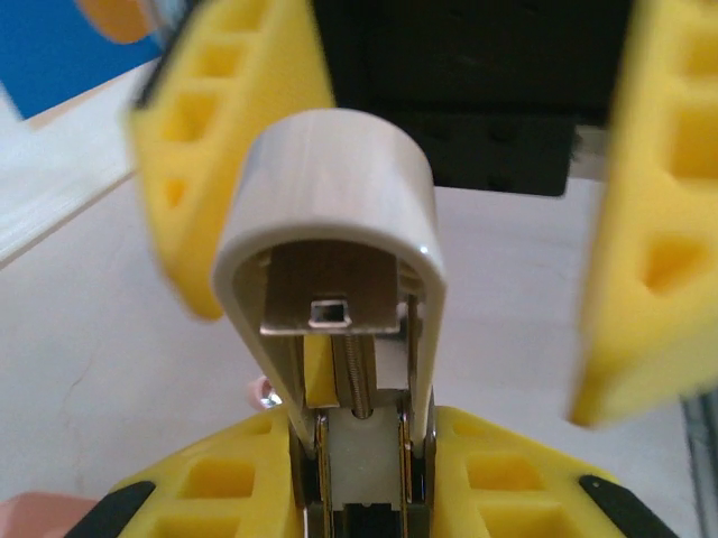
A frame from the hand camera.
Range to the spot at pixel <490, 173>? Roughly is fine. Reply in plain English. The spot at pixel <490, 173> is at a depth of 0.12 meters.
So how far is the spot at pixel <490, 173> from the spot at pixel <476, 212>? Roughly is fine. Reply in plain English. In the real scene, the spot at pixel <490, 173> and the spot at pixel <476, 212> are separated by 0.42 meters, point to point.
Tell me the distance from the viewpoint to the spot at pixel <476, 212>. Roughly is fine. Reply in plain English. The spot at pixel <476, 212> appears at a camera distance of 0.52 meters.
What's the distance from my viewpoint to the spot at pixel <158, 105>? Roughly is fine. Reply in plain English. The range from the camera to the spot at pixel <158, 105> is 0.08 meters.
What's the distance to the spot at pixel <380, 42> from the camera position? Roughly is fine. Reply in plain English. The spot at pixel <380, 42> sits 0.11 meters from the camera.
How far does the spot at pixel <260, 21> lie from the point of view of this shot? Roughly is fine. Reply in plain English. From where the picture was taken, the spot at pixel <260, 21> is about 0.09 meters away.
